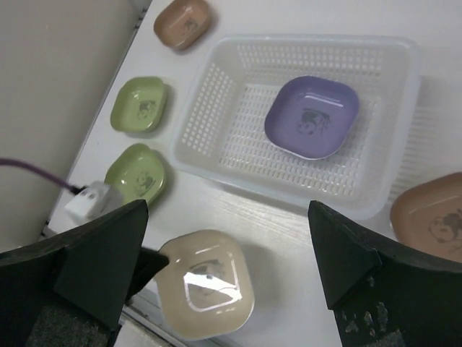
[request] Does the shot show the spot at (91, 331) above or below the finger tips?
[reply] Below.
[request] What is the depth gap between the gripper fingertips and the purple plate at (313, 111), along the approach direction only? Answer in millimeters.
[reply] 324mm.
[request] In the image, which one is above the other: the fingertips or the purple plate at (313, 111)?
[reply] The purple plate at (313, 111).
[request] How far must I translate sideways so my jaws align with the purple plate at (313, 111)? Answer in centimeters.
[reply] Right 13.9cm.
